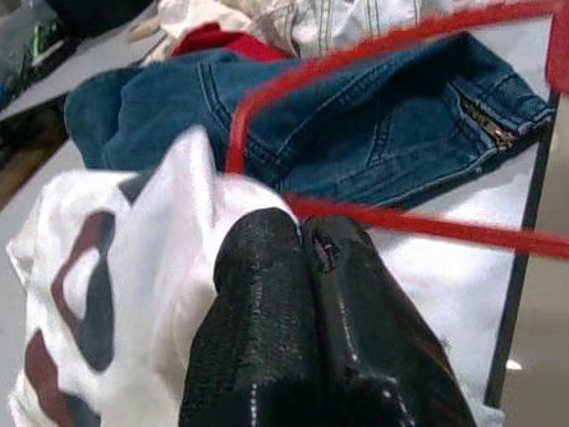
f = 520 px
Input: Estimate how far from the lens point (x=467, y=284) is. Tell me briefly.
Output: The camera is 25.0 cm from point (x=467, y=284).
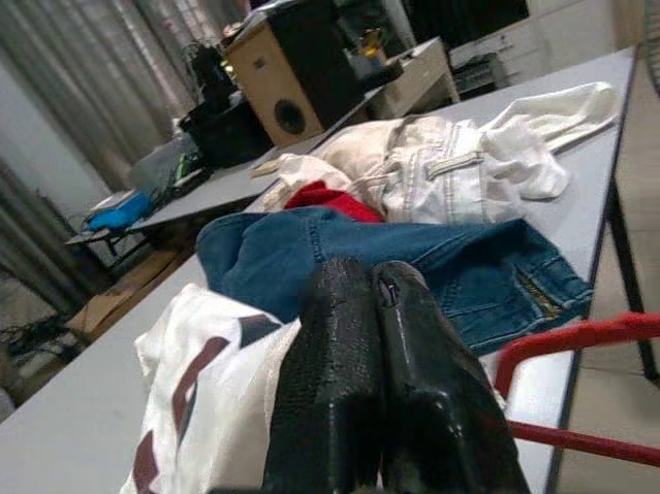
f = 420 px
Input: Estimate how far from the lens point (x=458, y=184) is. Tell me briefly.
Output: The camera is 36.2 cm from point (x=458, y=184).
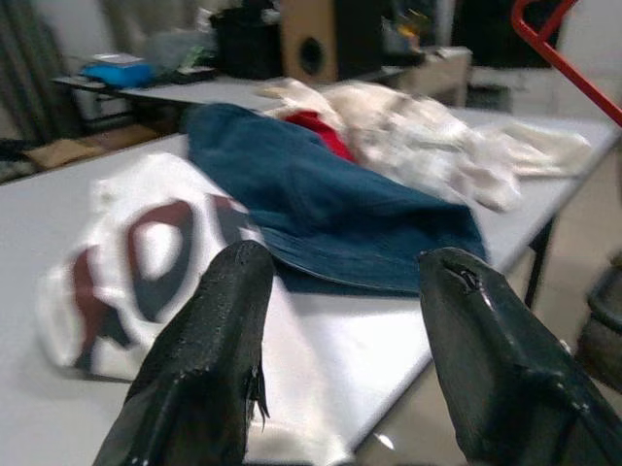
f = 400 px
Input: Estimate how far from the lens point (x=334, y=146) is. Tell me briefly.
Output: The camera is 46.7 cm from point (x=334, y=146).
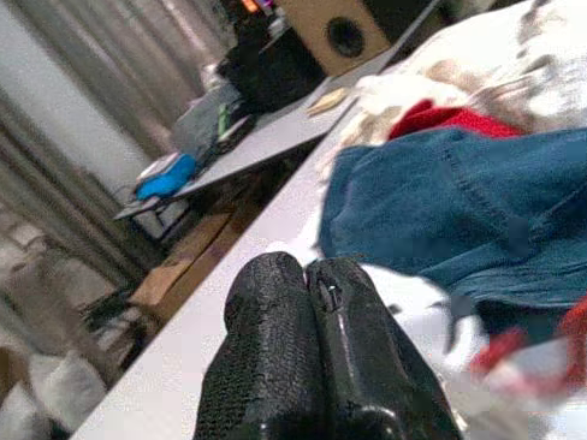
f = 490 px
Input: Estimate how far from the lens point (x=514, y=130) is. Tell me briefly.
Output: The camera is 41.8 cm from point (x=514, y=130).
